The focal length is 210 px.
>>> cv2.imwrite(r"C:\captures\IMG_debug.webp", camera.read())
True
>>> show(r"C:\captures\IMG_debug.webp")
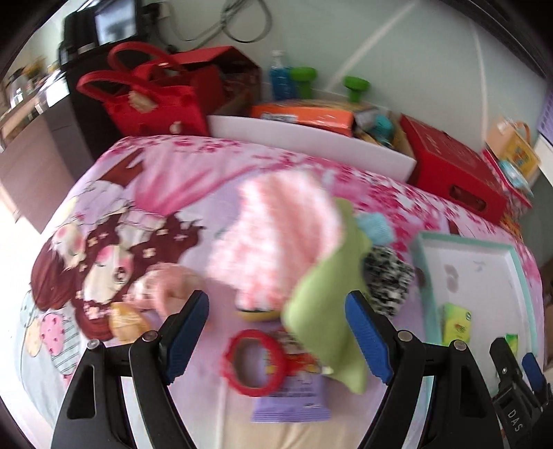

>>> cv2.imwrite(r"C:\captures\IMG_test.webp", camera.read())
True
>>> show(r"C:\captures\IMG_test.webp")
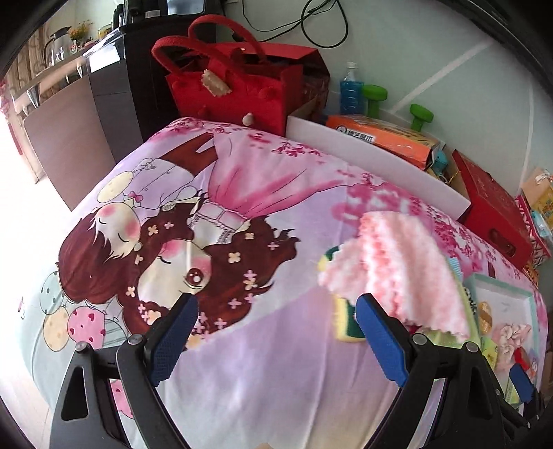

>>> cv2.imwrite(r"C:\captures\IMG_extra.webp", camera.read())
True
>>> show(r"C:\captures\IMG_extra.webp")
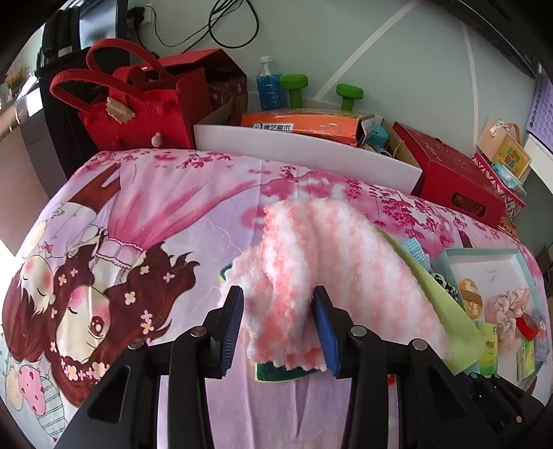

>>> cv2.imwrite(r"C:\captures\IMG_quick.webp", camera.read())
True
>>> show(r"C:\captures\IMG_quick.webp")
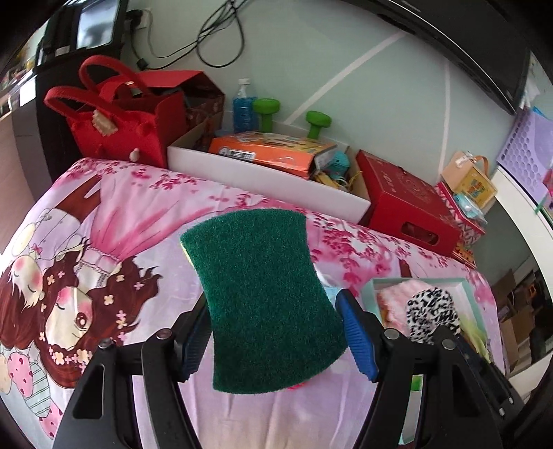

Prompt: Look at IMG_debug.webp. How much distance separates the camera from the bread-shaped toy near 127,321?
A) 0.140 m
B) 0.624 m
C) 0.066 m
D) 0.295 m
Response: A

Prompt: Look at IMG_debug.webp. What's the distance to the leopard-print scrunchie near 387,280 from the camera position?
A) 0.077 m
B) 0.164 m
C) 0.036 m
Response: B

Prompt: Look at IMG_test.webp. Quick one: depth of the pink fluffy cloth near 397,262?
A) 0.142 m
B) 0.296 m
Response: A

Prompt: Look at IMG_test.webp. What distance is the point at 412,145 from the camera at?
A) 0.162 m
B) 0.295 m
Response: B

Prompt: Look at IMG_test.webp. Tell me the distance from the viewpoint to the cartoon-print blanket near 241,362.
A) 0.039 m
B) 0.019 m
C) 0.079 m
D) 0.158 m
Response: D

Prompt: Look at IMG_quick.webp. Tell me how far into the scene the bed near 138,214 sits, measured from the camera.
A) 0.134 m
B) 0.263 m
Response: B

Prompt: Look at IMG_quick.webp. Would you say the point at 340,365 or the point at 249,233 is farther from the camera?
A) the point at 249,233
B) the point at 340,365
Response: B

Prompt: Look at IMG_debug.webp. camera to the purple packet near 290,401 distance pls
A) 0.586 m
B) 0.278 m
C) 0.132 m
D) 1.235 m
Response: C

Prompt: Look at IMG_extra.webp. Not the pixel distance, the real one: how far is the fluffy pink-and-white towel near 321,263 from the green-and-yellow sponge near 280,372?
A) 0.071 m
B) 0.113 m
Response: A

